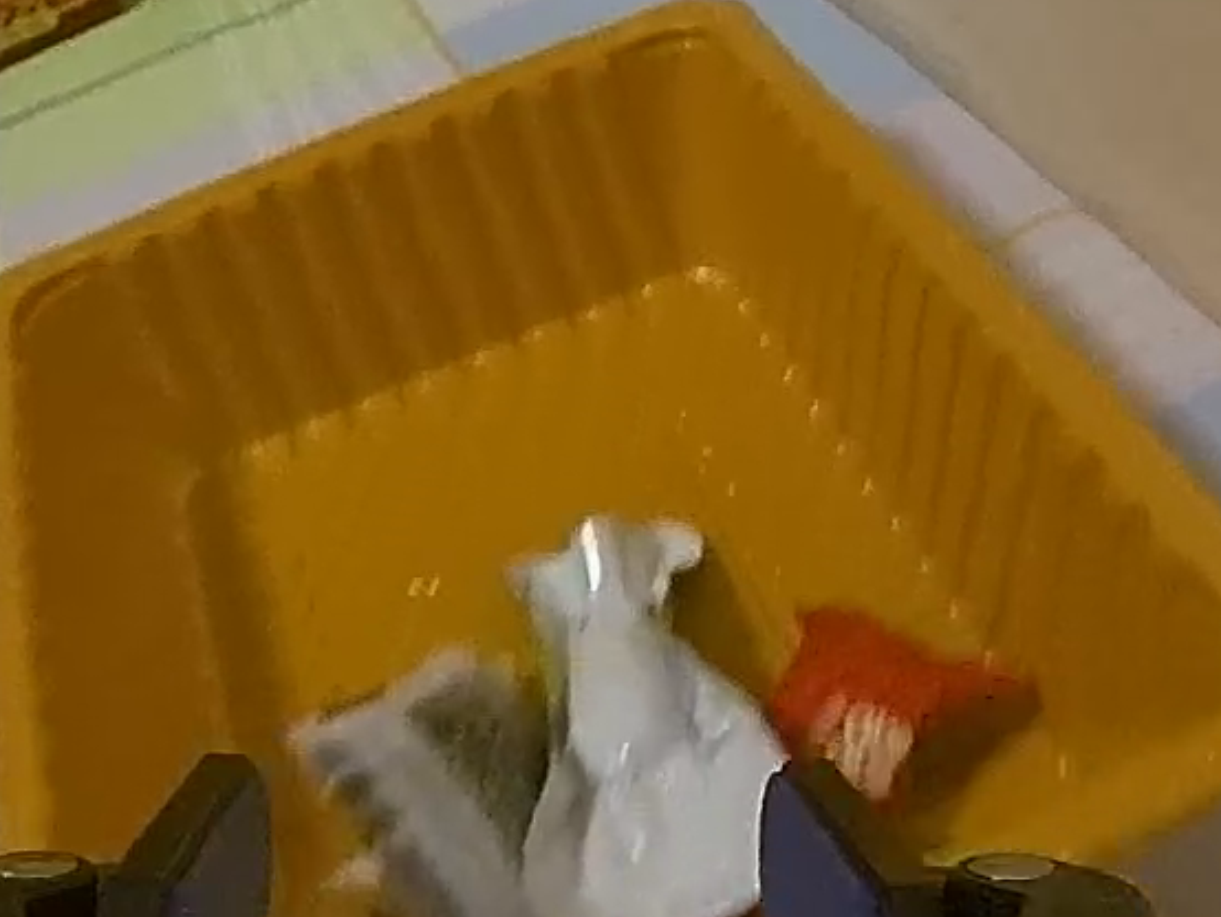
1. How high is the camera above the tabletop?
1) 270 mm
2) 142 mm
1)
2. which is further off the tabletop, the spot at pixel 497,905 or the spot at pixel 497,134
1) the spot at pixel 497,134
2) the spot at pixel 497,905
1)
